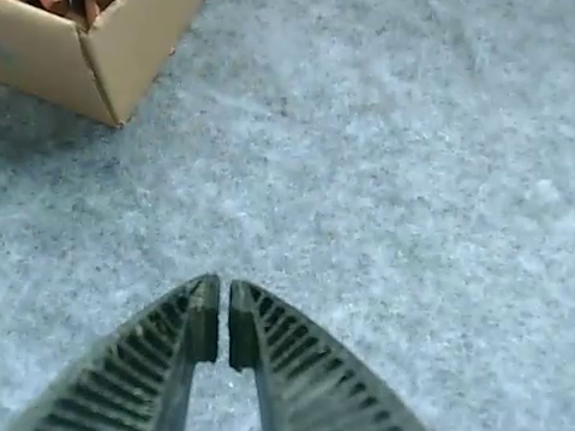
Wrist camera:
The depth of point x=29, y=96 minus the depth of point x=401, y=324 comes out to 0.027 m.
The camera is separated from point x=259, y=226 by 0.179 m.
Seen from the camera, point x=477, y=245 lies at a depth of 0.180 m.
The segment joining point x=401, y=324 and point x=124, y=97 has a length of 0.118 m.
Point x=245, y=252 lies at roughly 0.176 m from the camera.
The straight-line distance between point x=29, y=96 and point x=245, y=252 is 0.101 m.
The direct distance between point x=477, y=245 and point x=521, y=407 works out to 0.049 m.
